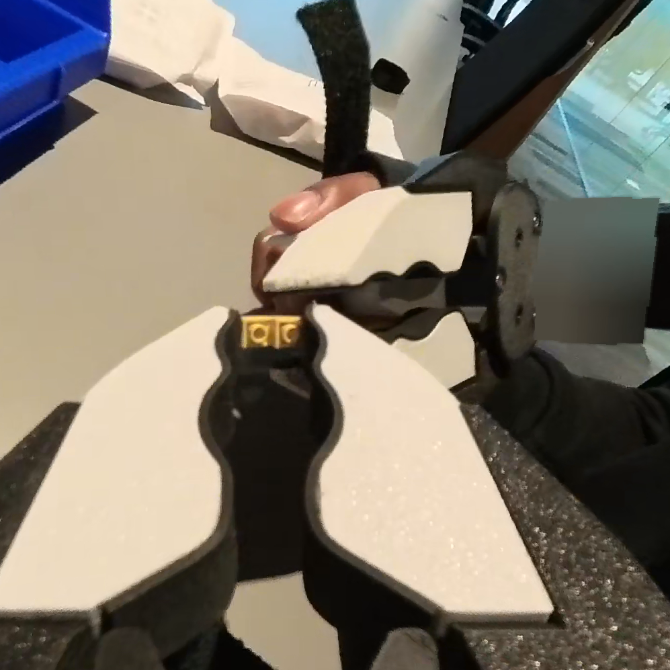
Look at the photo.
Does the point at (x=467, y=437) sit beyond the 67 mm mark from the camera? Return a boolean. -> true
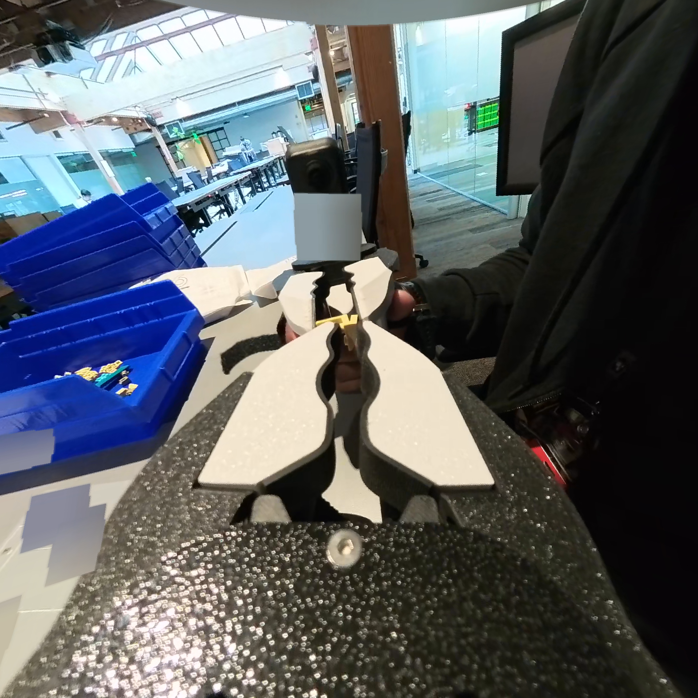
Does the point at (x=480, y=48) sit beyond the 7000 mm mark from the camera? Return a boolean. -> false
